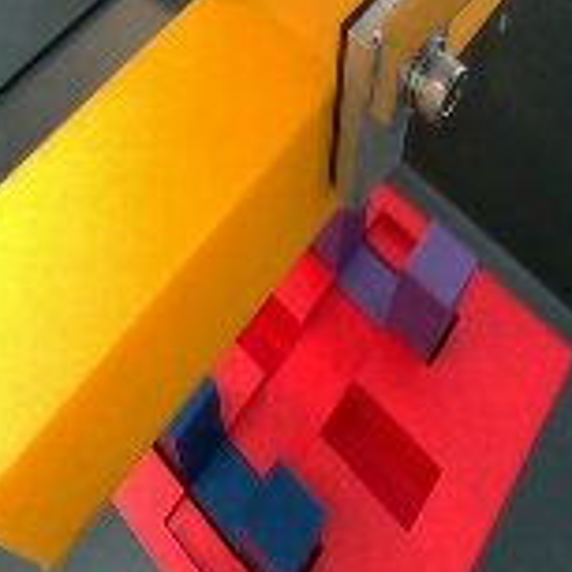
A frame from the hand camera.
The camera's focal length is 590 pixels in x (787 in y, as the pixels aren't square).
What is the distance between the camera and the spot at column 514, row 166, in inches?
15.5in.
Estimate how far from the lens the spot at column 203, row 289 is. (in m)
0.123m.
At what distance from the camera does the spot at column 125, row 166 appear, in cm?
12.0cm.
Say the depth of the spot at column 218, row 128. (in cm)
12.4cm.
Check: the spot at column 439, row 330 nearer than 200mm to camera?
No.
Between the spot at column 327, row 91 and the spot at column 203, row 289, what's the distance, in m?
0.042m.
